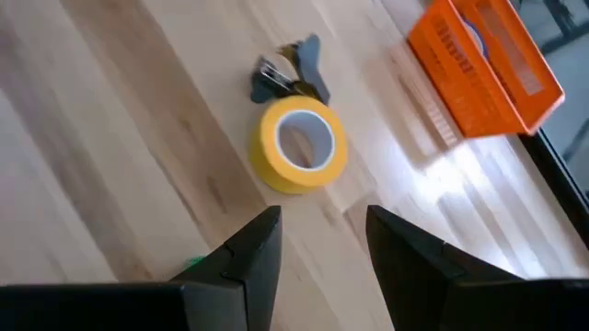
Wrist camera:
Which way does the basket seen at (493, 79) travel if it's shoved inward, toward the photo's middle, right or left?
Answer: left
The basket seen at (493, 79) would fall on which page of a book spread, right or left, if the image is printed mirrored?
Answer: left
